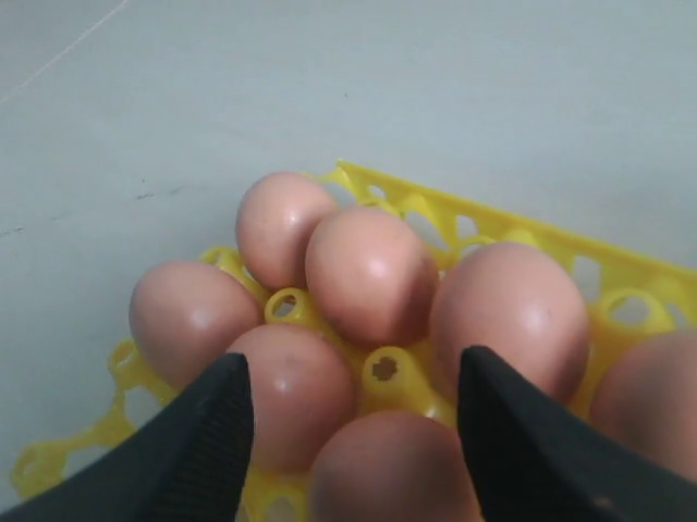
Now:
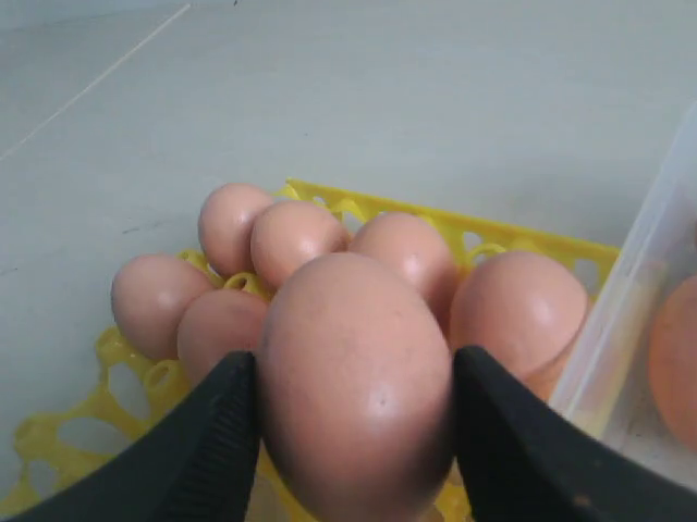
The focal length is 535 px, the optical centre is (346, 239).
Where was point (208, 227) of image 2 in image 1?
[249, 228]
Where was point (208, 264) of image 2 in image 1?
[244, 268]
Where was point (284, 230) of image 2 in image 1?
[351, 247]
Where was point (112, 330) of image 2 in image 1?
[129, 344]
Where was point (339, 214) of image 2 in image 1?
[404, 214]
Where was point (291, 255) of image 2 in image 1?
[358, 279]
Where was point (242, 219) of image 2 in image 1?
[292, 220]
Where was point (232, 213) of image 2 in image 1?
[280, 213]
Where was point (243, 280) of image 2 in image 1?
[291, 297]
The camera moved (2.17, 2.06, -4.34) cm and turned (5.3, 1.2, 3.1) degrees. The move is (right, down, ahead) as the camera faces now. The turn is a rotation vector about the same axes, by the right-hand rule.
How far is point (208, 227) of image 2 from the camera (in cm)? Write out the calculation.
Match in image 1: (249, 228)
Lens distortion: small
Without the rotation = (249, 228) rotated by (-5.3, -1.2, -3.1) degrees = (238, 283)
Disparity in y = 283 - 227 = 56 px
Pixels from centre = 283 - 239 = 44 px
Depth = (focal length * move down - pixels from centre * move ahead) / disparity = (535 * 2.06 - 44 * (-4.34)) / 56 = (1102.1 - (-190.96)) / 56 = 1293.06 / 56 = 23.1 cm
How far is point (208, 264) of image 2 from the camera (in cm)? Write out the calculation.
Match in image 1: (244, 268)
Lens distortion: small
Without the rotation = (244, 268) rotated by (-5.3, -1.2, -3.1) degrees = (234, 324)
Disparity in y = 324 - 264 = 60 px
Pixels from centre = 324 - 239 = 85 px
Depth = (focal length * move down - pixels from centre * move ahead) / disparity = (535 * 2.06 - 85 * (-4.34)) / 60 = (1102.1 - (-368.9)) / 60 = 1471 / 60 = 24.5 cm
